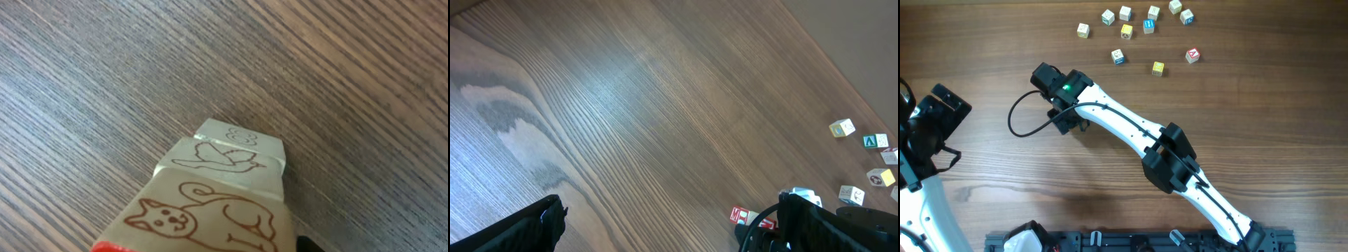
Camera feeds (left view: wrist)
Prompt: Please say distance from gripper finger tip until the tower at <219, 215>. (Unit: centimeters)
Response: About 3.7 cm.

